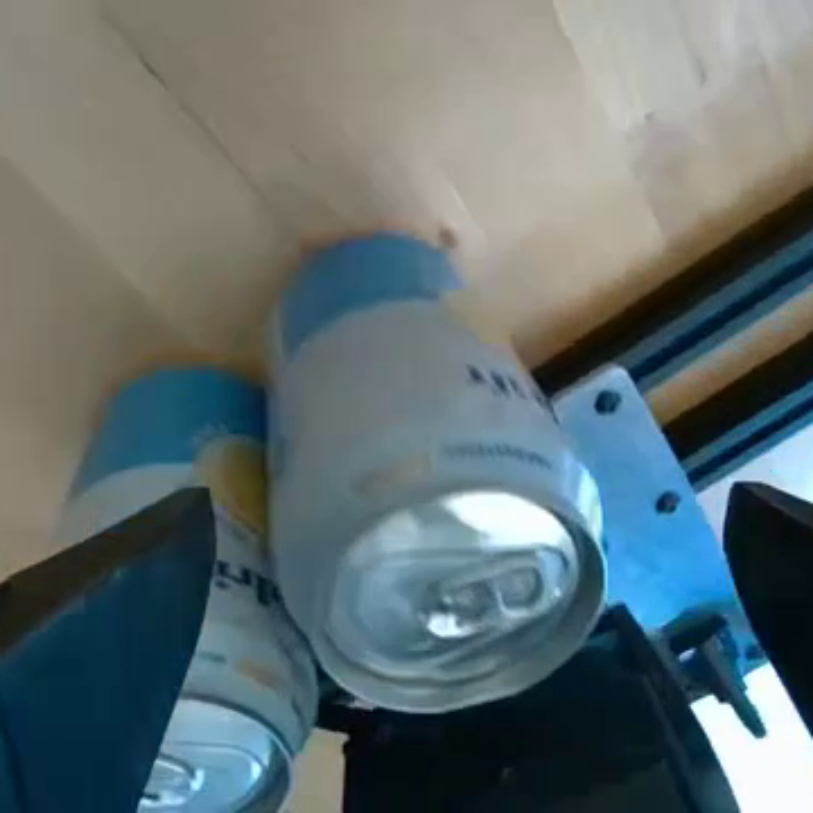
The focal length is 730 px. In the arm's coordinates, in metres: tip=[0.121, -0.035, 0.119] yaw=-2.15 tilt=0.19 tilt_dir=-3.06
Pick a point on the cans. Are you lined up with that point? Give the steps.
Cans: pixel (446, 529)
Where the gripper would land: (444, 428)
Gap right in the image ≈ -0.002 m
Gap up in the image ≈ -0.011 m
Image right, in the arm's axes = (cos(yaw), sin(yaw)) = (cos(-2.15), sin(-2.15)) = (-0.547, -0.837)
Image up, in the arm's axes = (-sin(yaw), cos(yaw)) = (0.837, -0.547)
Move = gap right × image right + gap up × image up = -0.002 × (-0.547, -0.837) + (-0.011) × (0.837, -0.547) = (-0.008, 0.008) m
Goal = tip + move = (0.121, -0.035) + (-0.008, 0.008) = (0.113, -0.027) m
Length of the move = √((-0.008)² + 0.008²) = 0.011 m
Lined up (within 0.02 m)? 0.011 < 0.02, so yes
